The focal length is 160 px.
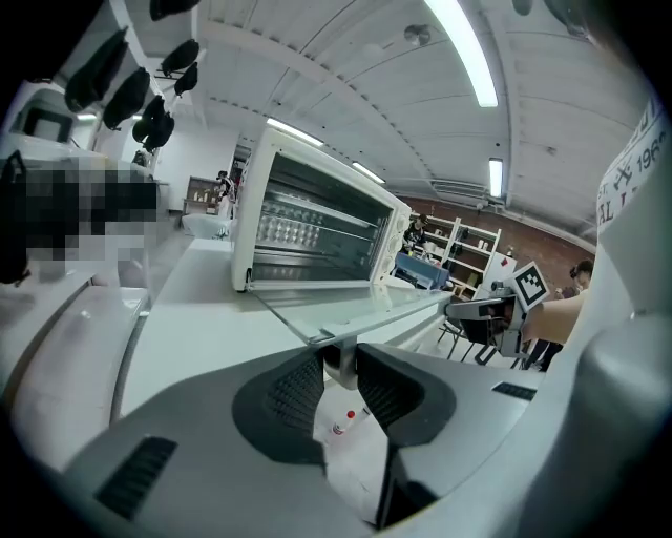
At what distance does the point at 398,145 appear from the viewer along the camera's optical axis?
241.5 cm

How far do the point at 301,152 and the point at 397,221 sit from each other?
0.303 metres

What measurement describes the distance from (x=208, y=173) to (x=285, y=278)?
4.762 meters

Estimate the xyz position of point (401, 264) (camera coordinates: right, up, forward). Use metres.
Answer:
(1.109, 0.042, 2.589)

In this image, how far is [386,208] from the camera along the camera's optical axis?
39.5cm

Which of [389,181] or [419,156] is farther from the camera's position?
[389,181]

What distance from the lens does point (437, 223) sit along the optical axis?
359.0 cm

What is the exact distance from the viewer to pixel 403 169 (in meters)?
3.549

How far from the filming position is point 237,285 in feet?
0.772

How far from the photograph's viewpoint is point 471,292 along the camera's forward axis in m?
2.842

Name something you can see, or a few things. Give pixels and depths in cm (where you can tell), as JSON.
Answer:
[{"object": "red-capped marker", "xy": [345, 420]}, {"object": "handle post", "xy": [339, 356], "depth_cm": 9.9}]

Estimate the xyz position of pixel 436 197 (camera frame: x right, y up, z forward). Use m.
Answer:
(2.698, 1.890, 3.678)

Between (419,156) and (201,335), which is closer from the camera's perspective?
(201,335)

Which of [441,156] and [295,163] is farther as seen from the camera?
[441,156]

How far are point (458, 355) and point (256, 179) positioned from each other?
2.325 meters

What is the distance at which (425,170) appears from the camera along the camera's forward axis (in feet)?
10.138

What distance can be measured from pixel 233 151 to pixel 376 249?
16.356ft

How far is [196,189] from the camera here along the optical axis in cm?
294.8
